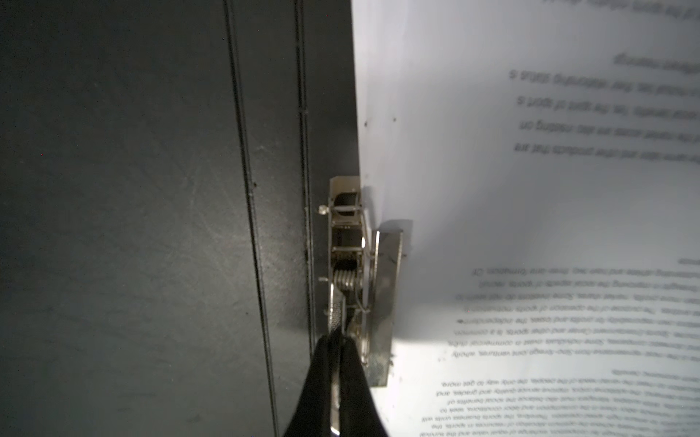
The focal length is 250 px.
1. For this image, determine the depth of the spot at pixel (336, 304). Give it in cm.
roughly 8 centimetres
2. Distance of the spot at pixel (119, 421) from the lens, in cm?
roughly 14 centimetres
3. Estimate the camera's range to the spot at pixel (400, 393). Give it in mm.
roughly 111 millimetres
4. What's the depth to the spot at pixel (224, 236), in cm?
roughly 10 centimetres
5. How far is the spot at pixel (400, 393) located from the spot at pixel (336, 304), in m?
roughly 0.07 metres
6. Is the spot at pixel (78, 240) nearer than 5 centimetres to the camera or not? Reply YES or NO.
NO
